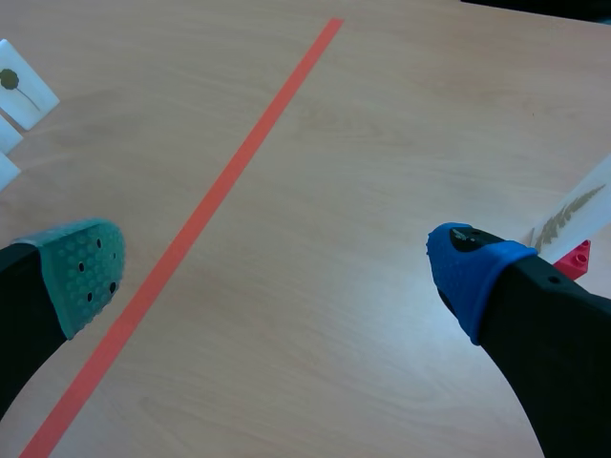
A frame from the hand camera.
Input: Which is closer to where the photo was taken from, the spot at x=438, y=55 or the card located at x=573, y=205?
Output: The card located at x=573, y=205, by the look of it.
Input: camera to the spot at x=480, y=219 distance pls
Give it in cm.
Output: The depth is 35.9 centimeters.
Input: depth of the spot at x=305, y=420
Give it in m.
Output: That's 0.277 meters.
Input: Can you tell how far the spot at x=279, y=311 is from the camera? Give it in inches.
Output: The camera is 12.7 inches from the spot at x=279, y=311.
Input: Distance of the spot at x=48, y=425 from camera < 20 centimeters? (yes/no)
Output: no
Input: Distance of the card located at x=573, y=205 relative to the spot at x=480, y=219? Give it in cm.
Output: It's about 8.7 centimeters.
